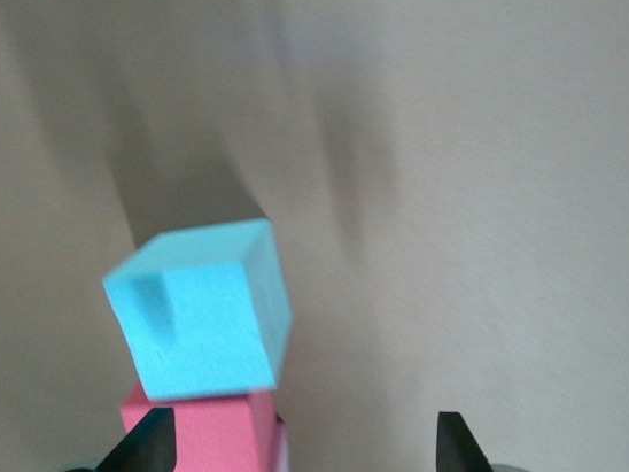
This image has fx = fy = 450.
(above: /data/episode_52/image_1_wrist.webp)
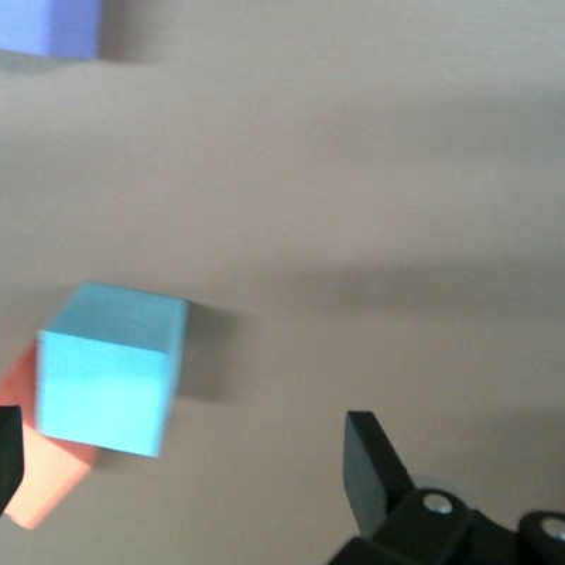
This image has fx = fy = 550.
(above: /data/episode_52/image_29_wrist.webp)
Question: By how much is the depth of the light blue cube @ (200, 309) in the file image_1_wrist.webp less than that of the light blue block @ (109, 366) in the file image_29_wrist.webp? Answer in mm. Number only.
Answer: 83

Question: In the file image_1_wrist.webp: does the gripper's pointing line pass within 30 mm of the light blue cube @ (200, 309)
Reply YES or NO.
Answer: NO

